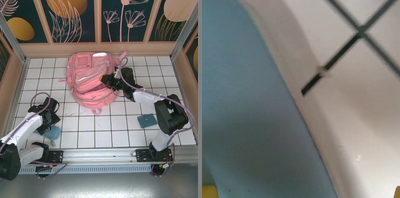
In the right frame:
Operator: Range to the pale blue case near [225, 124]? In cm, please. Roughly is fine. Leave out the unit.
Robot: 9
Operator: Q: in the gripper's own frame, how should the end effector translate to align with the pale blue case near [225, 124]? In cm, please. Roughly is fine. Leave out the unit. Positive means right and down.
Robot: (-4, -3)
